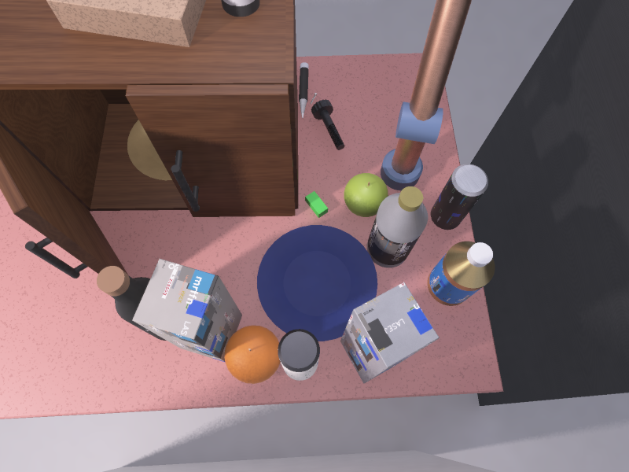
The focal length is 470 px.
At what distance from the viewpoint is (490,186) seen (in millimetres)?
1241

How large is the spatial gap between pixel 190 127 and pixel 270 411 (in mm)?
1043

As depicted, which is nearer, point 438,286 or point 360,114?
point 438,286

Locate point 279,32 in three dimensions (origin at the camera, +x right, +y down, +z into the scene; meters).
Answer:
(-0.040, -0.230, 0.528)

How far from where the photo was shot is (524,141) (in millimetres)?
1044

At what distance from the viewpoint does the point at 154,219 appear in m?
0.788

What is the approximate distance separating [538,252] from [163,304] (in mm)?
811

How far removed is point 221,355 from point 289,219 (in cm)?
25.4

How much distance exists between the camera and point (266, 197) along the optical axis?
0.722 m

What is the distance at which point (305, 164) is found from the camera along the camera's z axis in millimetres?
832

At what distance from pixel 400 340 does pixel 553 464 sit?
1150mm

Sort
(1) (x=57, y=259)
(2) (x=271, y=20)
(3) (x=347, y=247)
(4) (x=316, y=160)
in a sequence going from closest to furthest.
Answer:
(2) (x=271, y=20)
(1) (x=57, y=259)
(3) (x=347, y=247)
(4) (x=316, y=160)

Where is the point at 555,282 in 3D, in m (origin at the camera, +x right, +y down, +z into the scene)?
(0.486, 0.093, 0.943)

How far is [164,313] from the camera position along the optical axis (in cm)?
51.6

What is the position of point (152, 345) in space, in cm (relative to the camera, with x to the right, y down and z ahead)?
(-24.6, 16.7, 71.1)

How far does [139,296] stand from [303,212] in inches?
12.82

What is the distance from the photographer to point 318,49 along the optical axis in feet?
6.147

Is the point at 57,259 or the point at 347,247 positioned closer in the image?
the point at 57,259

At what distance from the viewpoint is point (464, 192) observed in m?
0.668

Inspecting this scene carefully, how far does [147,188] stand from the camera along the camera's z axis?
80.0 cm

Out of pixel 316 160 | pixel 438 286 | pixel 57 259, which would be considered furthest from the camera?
pixel 316 160

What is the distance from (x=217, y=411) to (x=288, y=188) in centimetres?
92.3

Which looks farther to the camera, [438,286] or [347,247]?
[347,247]
